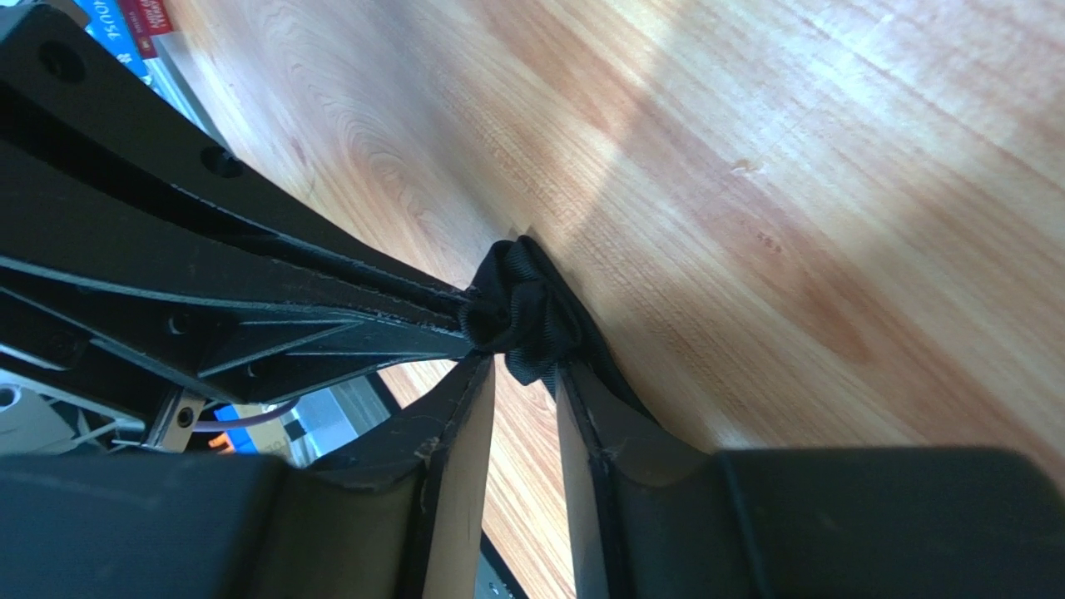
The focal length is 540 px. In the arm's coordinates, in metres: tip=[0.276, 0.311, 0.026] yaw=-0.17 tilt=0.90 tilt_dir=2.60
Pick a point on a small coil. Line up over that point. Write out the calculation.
Small coil: at (525, 312)
Spot straight below the gripper: (523, 359)
Gap right in the image ≈ 0.000 m
Gap up in the image ≈ 0.015 m
Image right, in the arm's axes = (cos(yaw), sin(yaw)) = (cos(-0.17), sin(-0.17)) = (0.986, -0.169)
Image up, in the arm's axes = (-sin(yaw), cos(yaw)) = (0.169, 0.986)
Move = gap right · image right + gap up · image up = 0.000 · (0.986, -0.169) + 0.015 · (0.169, 0.986) = (0.003, 0.015) m
New position = tip + move = (0.276, 0.311) + (0.003, 0.015) = (0.279, 0.326) m
Distance to move = √(0.003² + 0.015²) = 0.015 m
Lined up before moving (within 0.02 m)? 0.015 < 0.02, so yes
